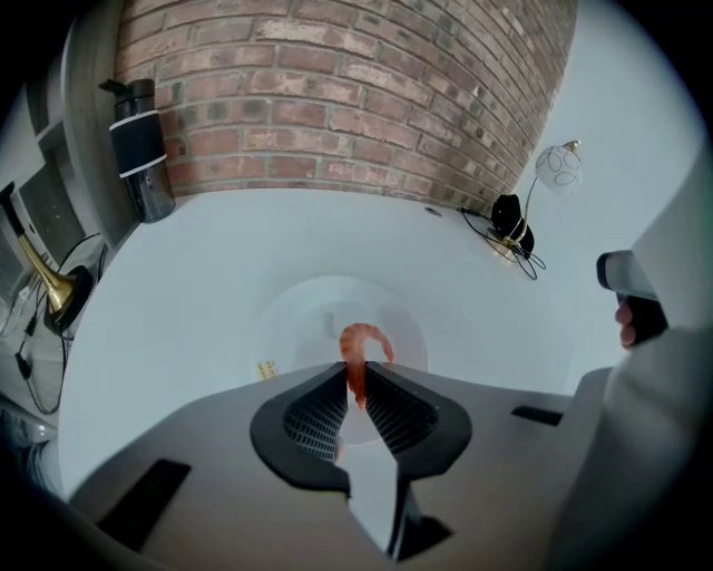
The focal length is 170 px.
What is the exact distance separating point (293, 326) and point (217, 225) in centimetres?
22.2

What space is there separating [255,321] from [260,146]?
35.7 cm

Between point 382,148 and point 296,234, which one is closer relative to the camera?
point 296,234

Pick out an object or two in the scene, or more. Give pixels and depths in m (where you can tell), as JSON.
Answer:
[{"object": "plate", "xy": [295, 325], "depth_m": 0.145}, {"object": "black cylinder", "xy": [144, 155]}, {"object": "brick wall", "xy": [333, 100]}, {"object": "shrimp", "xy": [360, 355]}]

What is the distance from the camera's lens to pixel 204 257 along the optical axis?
17.4 centimetres

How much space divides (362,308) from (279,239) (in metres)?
0.16

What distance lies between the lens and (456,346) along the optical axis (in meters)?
0.17

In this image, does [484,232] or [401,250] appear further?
[484,232]

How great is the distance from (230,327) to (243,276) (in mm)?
64

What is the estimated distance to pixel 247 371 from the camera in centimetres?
11.2

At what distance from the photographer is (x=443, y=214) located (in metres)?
0.48

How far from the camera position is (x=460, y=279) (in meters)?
0.26

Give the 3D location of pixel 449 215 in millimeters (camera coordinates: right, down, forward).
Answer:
(314, -223, 494)

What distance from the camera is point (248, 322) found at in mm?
139

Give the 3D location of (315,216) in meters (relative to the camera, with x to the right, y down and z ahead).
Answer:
(-0.070, -0.119, 0.287)

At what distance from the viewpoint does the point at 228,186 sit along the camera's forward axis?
29.7cm

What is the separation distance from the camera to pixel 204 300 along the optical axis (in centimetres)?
13.9
